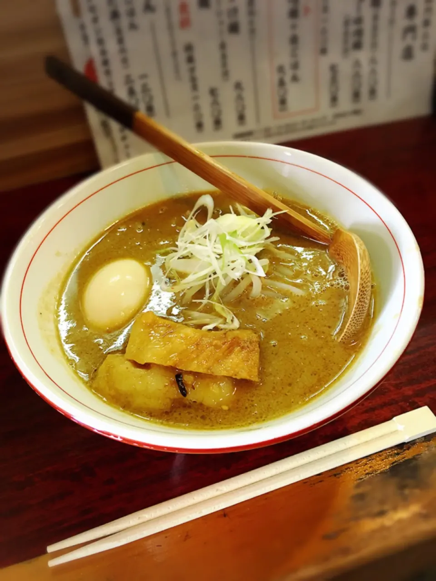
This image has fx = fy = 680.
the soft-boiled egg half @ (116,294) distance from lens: 35.3 cm
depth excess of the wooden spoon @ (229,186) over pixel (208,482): 5.7 cm
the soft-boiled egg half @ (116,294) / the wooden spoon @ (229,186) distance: 8.5 cm
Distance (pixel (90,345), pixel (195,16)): 20.5 cm
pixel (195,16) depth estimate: 39.9 cm
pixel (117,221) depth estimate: 39.2 cm
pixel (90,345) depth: 33.9 cm
